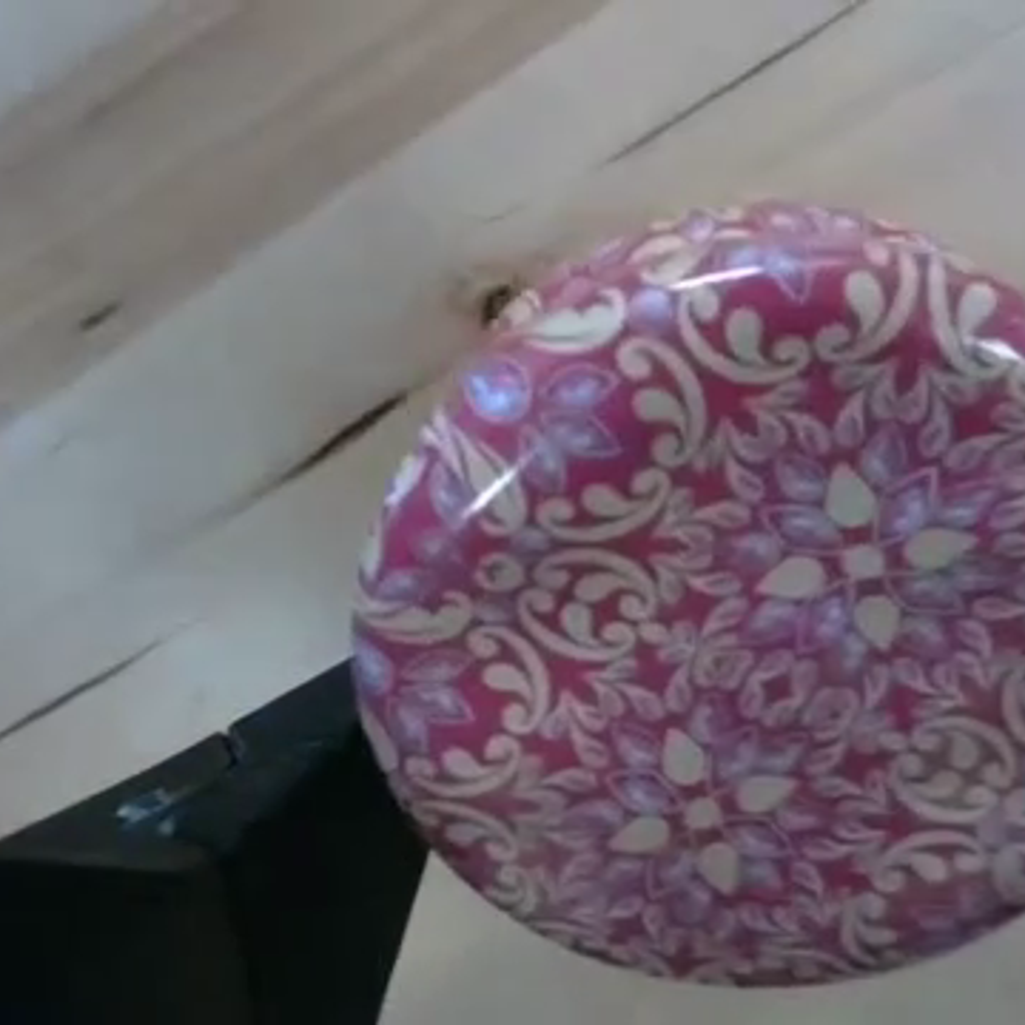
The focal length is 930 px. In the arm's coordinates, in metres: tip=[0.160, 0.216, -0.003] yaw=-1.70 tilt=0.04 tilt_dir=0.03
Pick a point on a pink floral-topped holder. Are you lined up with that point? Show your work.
Pink floral-topped holder: pixel (792, 585)
Spot straight below the gripper: (727, 682)
Gap right in the picture ≈ 0.001 m
Gap up in the picture ≈ 0.027 m
Picture right, in the arm's axes = (cos(yaw), sin(yaw)) = (cos(-1.70), sin(-1.70)) = (-0.129, -0.992)
Picture up, in the arm's axes = (-sin(yaw), cos(yaw)) = (0.992, -0.129)
Move = gap right · picture right + gap up · picture up = 0.001 · (-0.129, -0.992) + 0.027 · (0.992, -0.129) = (0.027, -0.004) m
New position = tip + move = (0.160, 0.216) + (0.027, -0.004) = (0.187, 0.212) m
Distance to move = √(0.027² + (-0.004)²) = 0.027 m
Lined up (within 0.02 m)? 0.027 ≥ 0.02, so no
